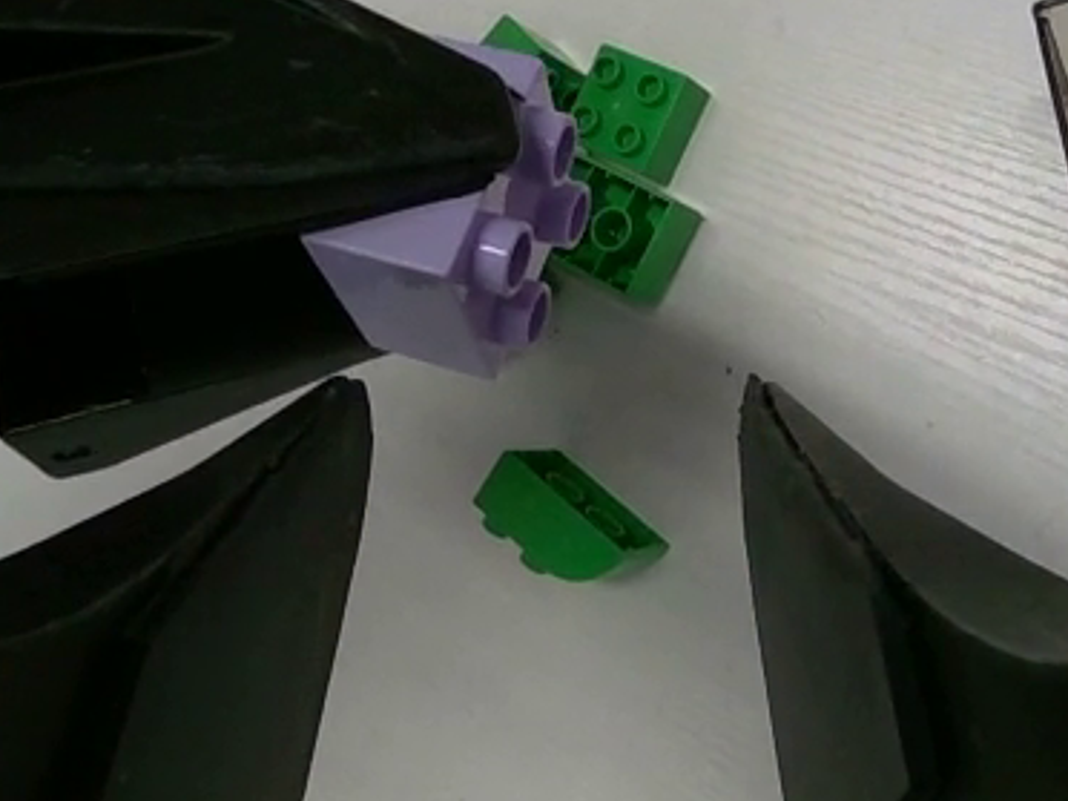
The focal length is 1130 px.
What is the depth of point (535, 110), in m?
0.134
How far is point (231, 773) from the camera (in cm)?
9.6
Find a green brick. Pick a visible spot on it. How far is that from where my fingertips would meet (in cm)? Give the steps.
Where the fingertips would meet: pixel (553, 409), depth ≈ 14.9 cm
Green brick: pixel (572, 532), depth ≈ 31.0 cm
Ahead = object depth - fingertip depth = 31.0 - 14.9 = 16.1 cm
Right of the fingertips ≈ -0.1 cm
Down from the fingertips ≈ 5.2 cm
Distance = sqrt(ahead^2 + right^2 + down^2) = sqrt(16.1^2 + (-0.1)^2 + 5.2^2) = 16.9 cm
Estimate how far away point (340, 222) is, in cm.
12.8
